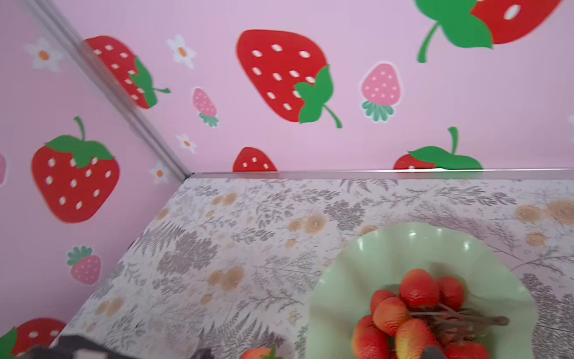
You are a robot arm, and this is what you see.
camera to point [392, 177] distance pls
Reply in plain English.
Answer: Its depth is about 52.2cm.
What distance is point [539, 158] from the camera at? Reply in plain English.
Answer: Maybe 40.4cm.
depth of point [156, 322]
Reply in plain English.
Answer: About 53.7cm from the camera.
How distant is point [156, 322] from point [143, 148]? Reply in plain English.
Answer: The distance is about 48.0cm.
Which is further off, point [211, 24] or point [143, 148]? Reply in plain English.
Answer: My answer is point [143, 148].
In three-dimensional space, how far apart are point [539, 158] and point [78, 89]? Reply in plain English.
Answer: roughly 93.6cm
